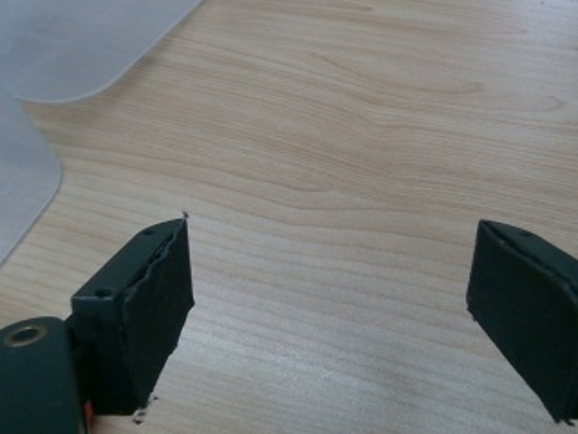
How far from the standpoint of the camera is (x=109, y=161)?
19.4 centimetres

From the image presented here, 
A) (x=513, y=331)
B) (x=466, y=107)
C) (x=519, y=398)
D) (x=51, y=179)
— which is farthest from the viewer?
(x=466, y=107)

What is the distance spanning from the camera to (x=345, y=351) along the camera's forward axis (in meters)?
0.14

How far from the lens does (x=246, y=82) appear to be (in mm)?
222

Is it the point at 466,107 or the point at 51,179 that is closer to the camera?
the point at 51,179

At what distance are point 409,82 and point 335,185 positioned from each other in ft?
0.28

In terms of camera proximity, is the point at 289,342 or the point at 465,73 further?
the point at 465,73

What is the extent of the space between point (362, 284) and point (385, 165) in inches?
2.48

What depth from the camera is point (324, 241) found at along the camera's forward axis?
0.546 feet

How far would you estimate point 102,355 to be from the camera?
6.6cm

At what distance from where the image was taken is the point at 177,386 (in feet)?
0.45

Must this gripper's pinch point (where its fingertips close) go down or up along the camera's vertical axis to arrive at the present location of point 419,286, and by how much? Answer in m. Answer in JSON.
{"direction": "down", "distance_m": 0.021}

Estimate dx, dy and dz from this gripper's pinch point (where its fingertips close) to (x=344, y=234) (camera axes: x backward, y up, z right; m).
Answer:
(-0.056, -0.001, 0.013)

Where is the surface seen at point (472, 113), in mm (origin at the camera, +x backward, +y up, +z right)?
(-204, 55, 96)

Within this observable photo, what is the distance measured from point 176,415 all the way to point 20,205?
0.12 meters

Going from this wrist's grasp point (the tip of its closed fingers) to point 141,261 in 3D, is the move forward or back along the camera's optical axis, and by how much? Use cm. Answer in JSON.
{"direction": "back", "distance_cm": 3.7}

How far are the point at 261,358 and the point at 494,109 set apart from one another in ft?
0.57

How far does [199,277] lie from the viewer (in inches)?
6.29

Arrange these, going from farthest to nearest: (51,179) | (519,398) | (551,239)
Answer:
(51,179)
(551,239)
(519,398)

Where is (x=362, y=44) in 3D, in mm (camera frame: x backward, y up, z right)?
(-238, 105, 45)

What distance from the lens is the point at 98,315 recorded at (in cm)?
6.4

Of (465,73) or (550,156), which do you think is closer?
(550,156)

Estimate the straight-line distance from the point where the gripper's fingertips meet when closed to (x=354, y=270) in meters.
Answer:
0.05

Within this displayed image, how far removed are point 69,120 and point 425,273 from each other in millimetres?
196

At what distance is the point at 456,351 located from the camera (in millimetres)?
141

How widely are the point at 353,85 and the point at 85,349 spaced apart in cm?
19.3

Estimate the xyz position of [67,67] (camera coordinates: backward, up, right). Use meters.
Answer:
(-0.232, 0.088, -0.130)
